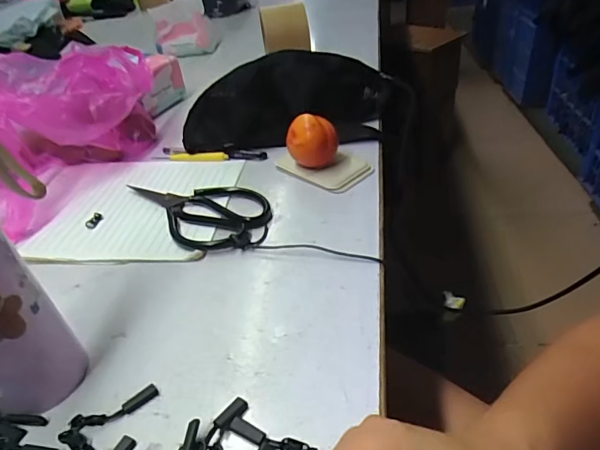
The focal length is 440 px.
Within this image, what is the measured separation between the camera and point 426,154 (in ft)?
6.149

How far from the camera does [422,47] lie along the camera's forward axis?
1.592 m

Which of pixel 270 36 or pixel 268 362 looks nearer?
pixel 268 362

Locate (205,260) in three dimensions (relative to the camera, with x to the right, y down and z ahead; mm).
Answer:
(-87, 33, 410)

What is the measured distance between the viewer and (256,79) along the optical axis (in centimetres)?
57.3

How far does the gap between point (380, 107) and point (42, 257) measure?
441 mm

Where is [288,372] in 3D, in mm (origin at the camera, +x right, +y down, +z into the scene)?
(-8, 102, 305)

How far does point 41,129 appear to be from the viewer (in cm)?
49.0

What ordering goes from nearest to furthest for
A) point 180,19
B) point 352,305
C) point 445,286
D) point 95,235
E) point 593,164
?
1. point 352,305
2. point 95,235
3. point 180,19
4. point 593,164
5. point 445,286

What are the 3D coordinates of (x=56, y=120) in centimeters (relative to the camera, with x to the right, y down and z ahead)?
(-27.1, -11.6, 50.1)

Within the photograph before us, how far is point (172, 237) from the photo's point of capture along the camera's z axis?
43.4 centimetres

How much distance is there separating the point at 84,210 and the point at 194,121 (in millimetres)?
173

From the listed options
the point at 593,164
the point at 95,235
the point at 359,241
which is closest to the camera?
the point at 359,241

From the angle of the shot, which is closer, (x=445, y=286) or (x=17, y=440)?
(x=17, y=440)

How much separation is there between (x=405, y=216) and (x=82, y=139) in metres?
1.632

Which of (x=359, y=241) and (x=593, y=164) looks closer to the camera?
(x=359, y=241)

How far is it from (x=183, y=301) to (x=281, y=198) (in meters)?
0.161

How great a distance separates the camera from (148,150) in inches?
23.56

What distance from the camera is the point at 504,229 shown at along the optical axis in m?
1.953

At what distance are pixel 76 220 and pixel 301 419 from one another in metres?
0.341

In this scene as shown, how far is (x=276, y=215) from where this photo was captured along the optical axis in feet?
1.500

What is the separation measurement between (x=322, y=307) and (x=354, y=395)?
0.257ft

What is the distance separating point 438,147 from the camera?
1899 millimetres
